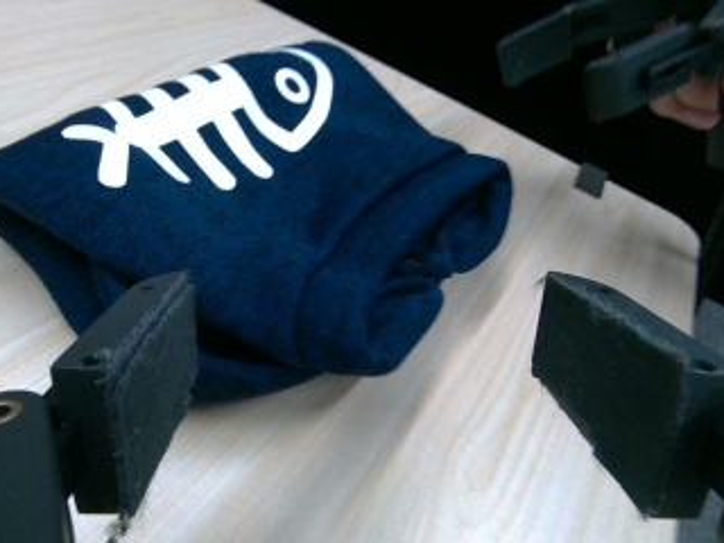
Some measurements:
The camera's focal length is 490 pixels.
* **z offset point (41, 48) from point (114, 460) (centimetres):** 23.6
